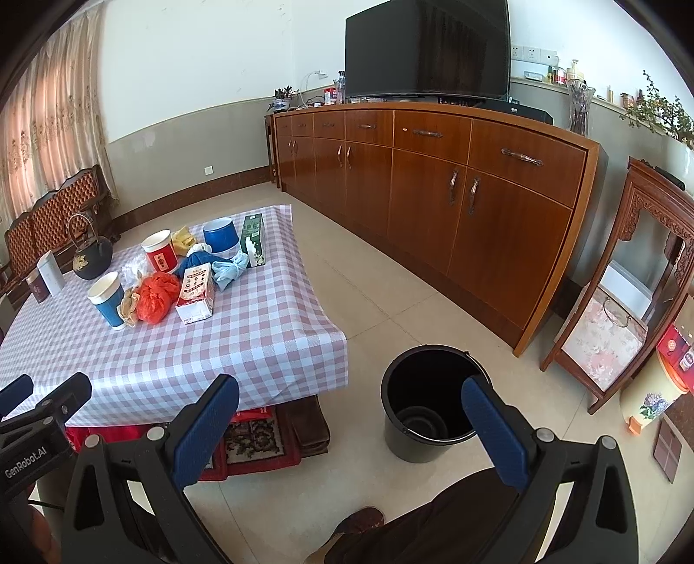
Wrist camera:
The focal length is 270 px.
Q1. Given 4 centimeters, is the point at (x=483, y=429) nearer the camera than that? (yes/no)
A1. No

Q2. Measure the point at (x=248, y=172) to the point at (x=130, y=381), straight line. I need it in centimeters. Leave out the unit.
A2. 279.4

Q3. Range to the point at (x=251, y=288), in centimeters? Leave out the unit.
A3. 41.1

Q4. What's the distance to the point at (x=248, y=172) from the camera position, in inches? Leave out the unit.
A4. 98.5

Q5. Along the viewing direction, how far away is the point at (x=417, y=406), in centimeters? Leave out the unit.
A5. 68.6

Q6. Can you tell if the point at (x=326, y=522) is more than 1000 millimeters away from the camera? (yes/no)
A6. No

